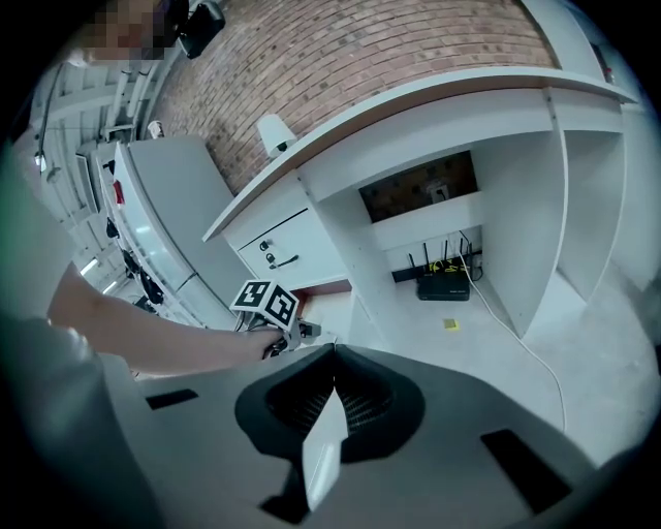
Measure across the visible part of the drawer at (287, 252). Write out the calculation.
Actual size ≈ 18.7 cm
Edges: (274, 228), (307, 286)
Apparent size = √((307 - 274)² + (286 - 228)²) = 67 px
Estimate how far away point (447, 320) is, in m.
0.602
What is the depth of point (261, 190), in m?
0.299
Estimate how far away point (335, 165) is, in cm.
25.7
